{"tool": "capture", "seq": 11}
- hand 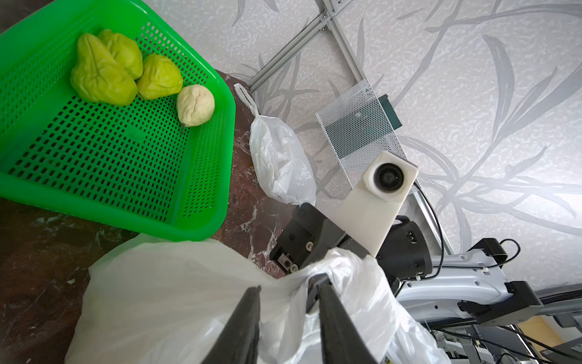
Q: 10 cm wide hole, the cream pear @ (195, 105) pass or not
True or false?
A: True
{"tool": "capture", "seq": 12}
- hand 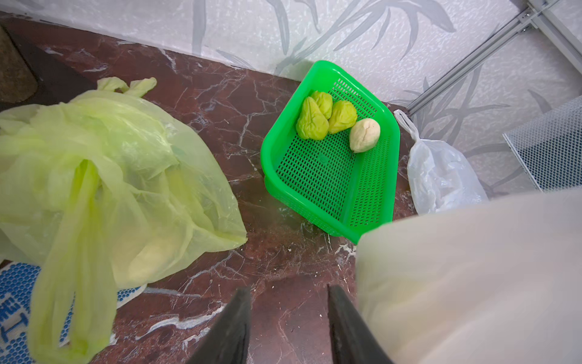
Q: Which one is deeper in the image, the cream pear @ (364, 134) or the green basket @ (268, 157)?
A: The cream pear.
